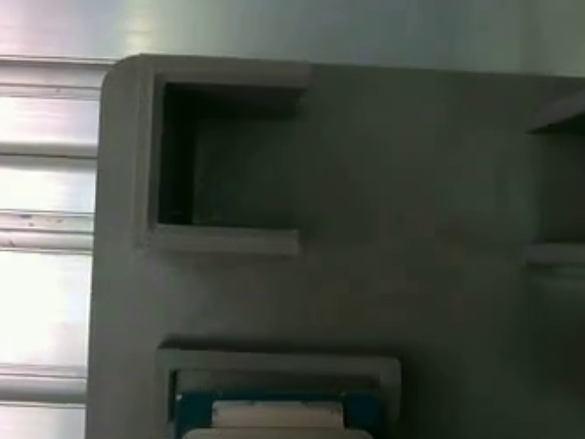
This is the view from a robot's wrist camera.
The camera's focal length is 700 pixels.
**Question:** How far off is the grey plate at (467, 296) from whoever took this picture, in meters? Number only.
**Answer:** 0.179

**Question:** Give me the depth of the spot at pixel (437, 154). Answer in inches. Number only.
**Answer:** 7.0

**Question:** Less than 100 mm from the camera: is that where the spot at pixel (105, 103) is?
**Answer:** no

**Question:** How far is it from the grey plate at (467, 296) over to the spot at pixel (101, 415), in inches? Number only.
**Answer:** 3.8

